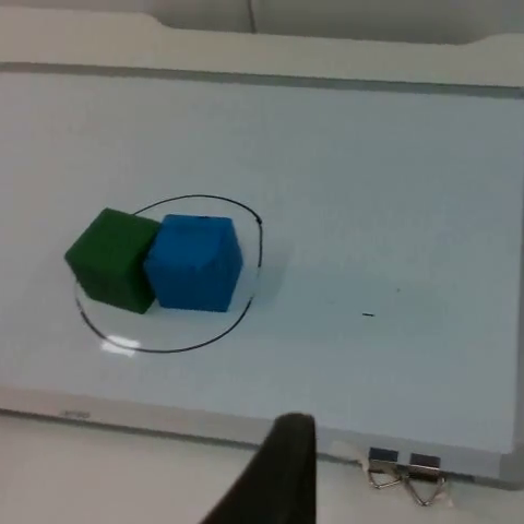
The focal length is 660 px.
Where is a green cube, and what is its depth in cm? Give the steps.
Location: (106, 259)
Edges: (103, 301), (126, 213)
Size in the image = √((126 - 103)² + (301 - 213)²) = 91 px
Real size ≈ 6.8 cm
Depth = focal length × real size / size in the image = 660 × 6.8 / 91 = 49.3 cm
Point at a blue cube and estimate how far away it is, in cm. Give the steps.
Location: (193, 264)
Edges: (189, 309), (196, 217)
Size in the image = √((196 - 189)² + (309 - 217)²) = 92 px
Real size ≈ 6.9 cm
Depth = focal length × real size / size in the image = 660 × 6.9 / 92 = 49.5 cm
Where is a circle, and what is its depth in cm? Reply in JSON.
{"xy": [162, 332], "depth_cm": 48.6}
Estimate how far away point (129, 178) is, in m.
0.600
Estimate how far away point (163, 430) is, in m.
0.435
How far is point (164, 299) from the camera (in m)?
0.490
